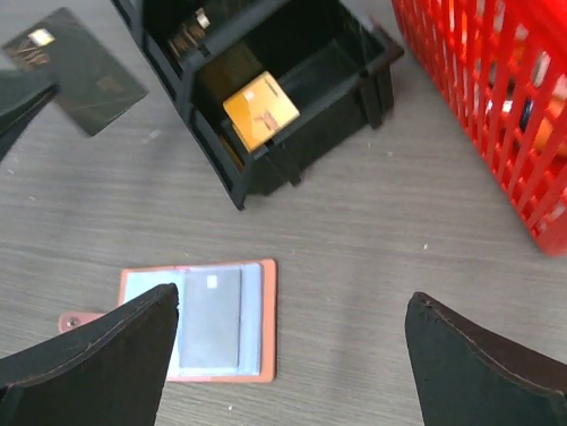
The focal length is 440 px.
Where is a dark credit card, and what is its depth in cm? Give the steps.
Location: (75, 71)
Edges: (57, 87), (101, 43)
Size in pixels = √((101 − 57)² + (87 − 43)²) = 62 px
Real size ≈ 4.4 cm
Distance = focal length × real size / size in pixels = 440 × 4.4 / 62 = 31.2 cm
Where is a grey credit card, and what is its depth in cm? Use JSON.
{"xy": [211, 315], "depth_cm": 37.8}
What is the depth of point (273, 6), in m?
0.378
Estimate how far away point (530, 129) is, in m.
0.226
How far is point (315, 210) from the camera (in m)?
0.398
